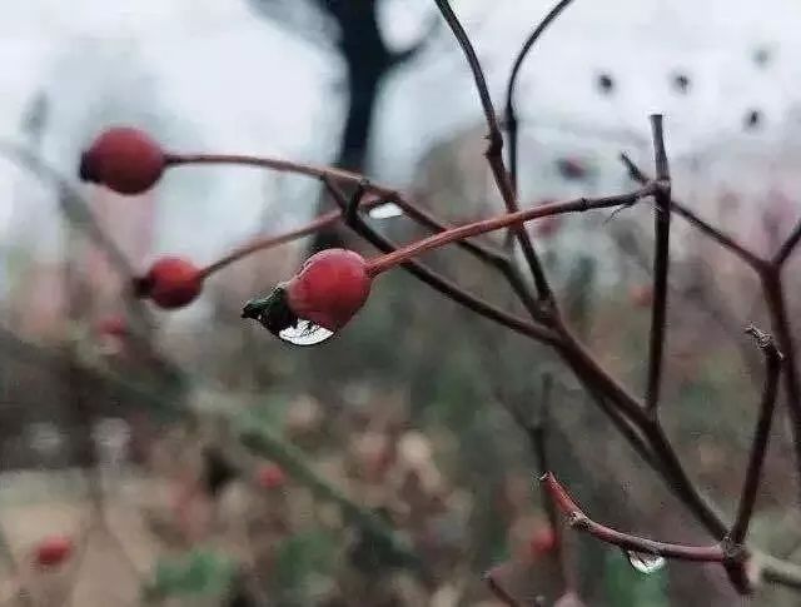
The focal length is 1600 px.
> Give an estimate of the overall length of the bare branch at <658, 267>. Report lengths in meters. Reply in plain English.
Estimated 0.035 meters.
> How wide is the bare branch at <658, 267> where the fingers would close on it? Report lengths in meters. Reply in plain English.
Something like 0.002 meters.
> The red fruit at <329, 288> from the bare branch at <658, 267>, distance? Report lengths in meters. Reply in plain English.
Roughly 0.051 meters in a straight line.
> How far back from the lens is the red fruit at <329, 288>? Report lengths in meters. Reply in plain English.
Maybe 0.152 meters.
